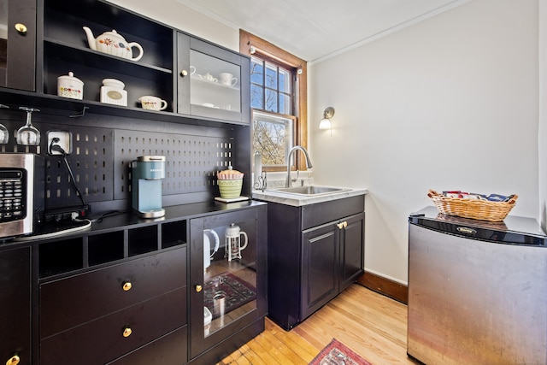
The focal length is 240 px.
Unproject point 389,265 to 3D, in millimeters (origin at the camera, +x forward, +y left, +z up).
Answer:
(2168, -1061, -759)

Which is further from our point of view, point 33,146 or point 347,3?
point 347,3

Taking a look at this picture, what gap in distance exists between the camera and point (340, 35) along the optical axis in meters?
2.23

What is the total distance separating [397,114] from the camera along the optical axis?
209cm

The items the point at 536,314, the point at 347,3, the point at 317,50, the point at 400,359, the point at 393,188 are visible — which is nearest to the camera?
the point at 536,314

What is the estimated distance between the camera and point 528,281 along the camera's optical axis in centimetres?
109

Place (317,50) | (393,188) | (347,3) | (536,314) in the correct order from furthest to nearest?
1. (317,50)
2. (393,188)
3. (347,3)
4. (536,314)

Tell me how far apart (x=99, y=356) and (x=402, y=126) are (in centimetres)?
247

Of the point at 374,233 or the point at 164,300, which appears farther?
the point at 374,233

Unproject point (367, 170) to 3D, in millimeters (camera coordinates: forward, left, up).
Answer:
(2303, -919, 116)

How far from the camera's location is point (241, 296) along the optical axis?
1.59m

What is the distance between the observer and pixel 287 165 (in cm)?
240

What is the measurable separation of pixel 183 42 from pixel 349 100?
166 centimetres

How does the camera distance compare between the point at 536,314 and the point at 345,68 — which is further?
the point at 345,68

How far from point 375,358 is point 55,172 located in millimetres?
2095

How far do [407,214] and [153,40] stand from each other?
2330mm

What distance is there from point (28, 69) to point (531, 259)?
2.35 metres

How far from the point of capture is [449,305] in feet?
4.23

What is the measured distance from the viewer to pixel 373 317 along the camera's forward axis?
185 cm

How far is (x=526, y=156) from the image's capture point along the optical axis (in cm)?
152

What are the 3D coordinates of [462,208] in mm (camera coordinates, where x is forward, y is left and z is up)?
(1412, -1129, -153)

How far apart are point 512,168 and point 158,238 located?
222cm

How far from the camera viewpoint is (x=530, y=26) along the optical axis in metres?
1.50
